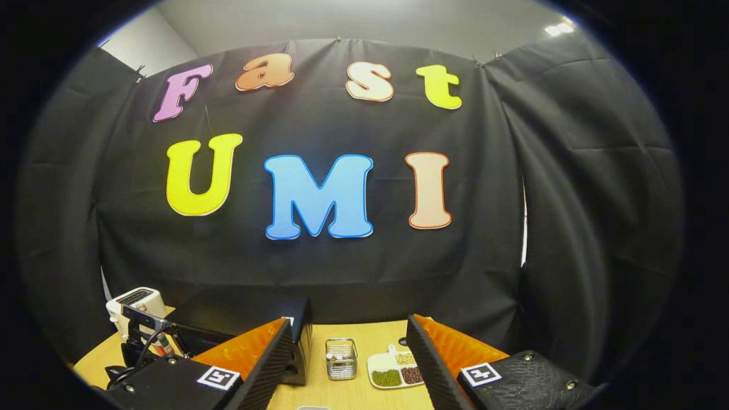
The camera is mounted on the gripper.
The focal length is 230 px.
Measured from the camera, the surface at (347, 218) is 696 mm away.
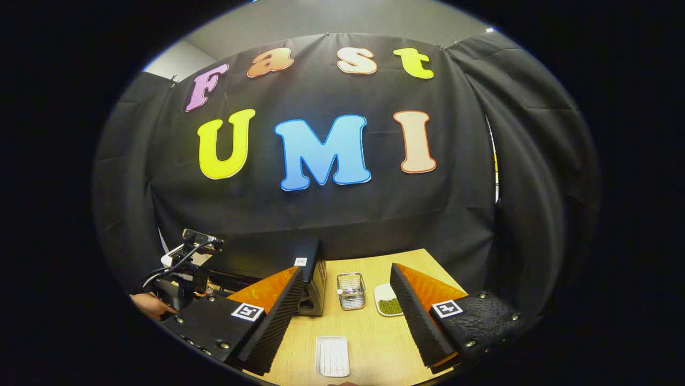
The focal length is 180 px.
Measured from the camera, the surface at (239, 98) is 521 mm away.
